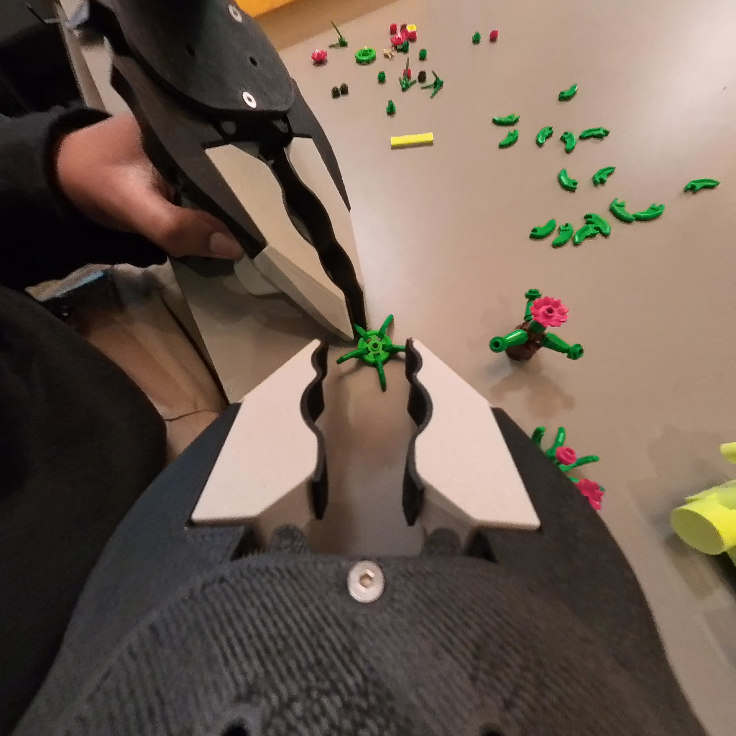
> The spot at pixel <250, 341> nearer to the lens than the yellow plate located at <411, 139>? Answer in JSON.
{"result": true}
> How far from the yellow plate located at <411, 139> is the spot at pixel <659, 176>, in cm? Answer in JSON.
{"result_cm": 16.7}
> What's the z-distance of the spot at pixel <361, 524> from the camera, in cm? Answer in JSON.
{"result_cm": 14.2}
> Checking: how far is the spot at pixel <206, 342> from my camera right now, in cm? Answer in JSON.
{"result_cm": 18.9}
> How much distance separates the camera from the spot at pixel <698, 316>, in cm? Answer in JSON.
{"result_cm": 16.3}
